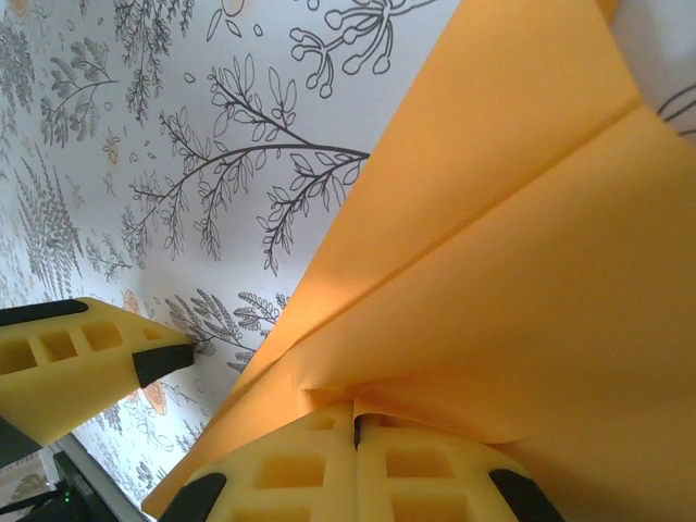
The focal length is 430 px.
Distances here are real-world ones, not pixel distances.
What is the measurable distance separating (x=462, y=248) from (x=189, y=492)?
0.05m

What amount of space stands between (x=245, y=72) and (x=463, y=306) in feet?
0.24

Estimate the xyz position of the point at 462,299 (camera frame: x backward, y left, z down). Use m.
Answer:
(-0.066, -0.017, 0.006)

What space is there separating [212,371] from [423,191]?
111mm

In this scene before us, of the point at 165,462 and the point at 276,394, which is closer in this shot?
the point at 276,394

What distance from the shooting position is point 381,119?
0.246 ft

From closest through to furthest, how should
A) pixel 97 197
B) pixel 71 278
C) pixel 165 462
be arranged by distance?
pixel 97 197
pixel 165 462
pixel 71 278

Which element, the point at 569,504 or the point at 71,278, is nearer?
the point at 569,504

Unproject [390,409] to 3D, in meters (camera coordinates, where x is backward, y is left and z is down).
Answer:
(-0.079, -0.007, 0.028)

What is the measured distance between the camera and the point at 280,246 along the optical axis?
104mm

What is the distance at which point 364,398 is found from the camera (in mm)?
83

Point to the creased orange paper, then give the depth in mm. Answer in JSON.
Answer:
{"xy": [522, 272], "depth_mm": 60}

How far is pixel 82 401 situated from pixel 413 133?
0.458 feet

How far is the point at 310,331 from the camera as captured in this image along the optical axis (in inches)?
3.81

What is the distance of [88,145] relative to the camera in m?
0.18

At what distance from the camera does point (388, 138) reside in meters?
0.07

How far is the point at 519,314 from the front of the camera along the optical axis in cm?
6.2

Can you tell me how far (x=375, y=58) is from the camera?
73 mm
